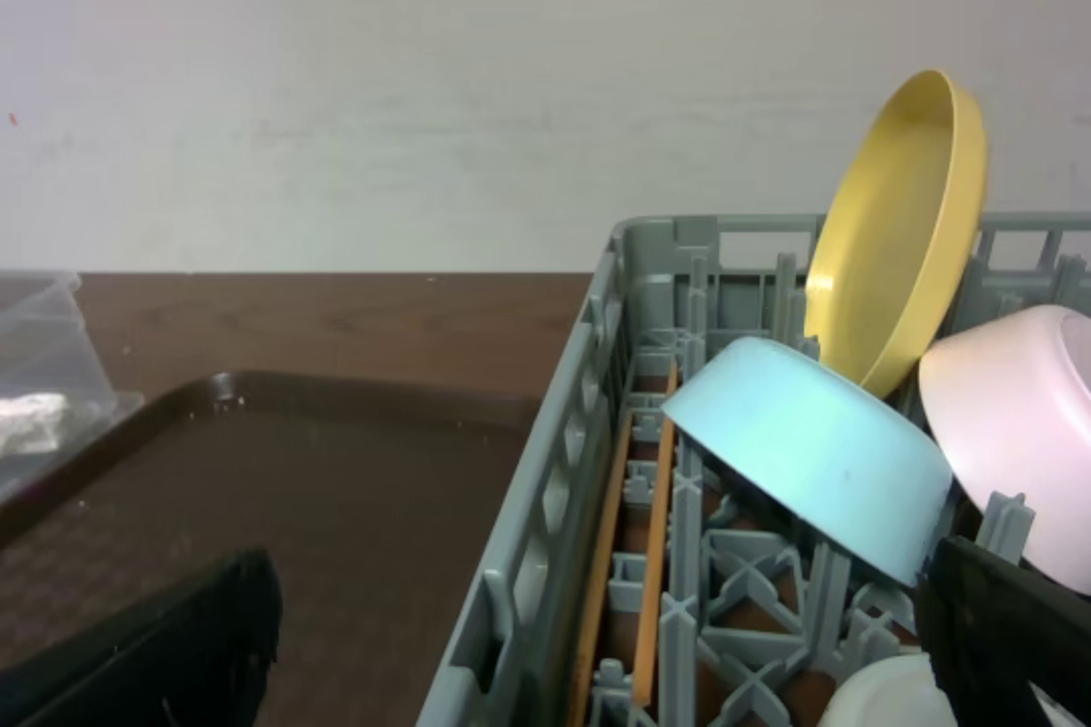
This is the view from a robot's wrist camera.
Determine whether the light blue bowl at (825, 447) is wider than 3.4 centimetres. Answer: yes
Sanity check: how long is the light blue bowl at (825, 447) really? (in cm) Answer: 10
